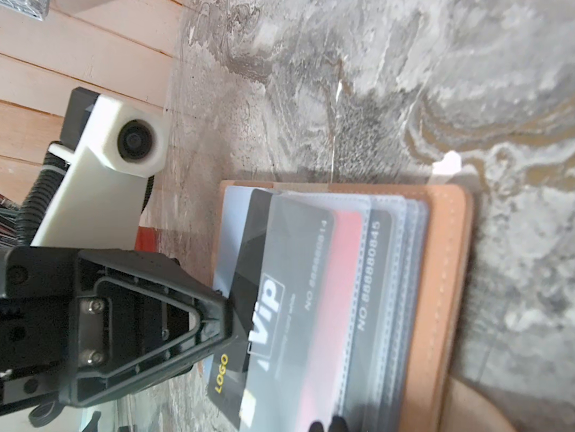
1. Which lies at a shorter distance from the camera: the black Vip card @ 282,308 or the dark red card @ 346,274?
dark red card
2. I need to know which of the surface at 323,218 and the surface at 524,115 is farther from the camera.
surface at 323,218
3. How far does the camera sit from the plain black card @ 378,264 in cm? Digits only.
9.0
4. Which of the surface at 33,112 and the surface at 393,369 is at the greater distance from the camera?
surface at 33,112
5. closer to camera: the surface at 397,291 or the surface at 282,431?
surface at 397,291
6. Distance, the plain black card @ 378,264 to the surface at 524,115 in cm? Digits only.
4.5
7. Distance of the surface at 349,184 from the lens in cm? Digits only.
11.9
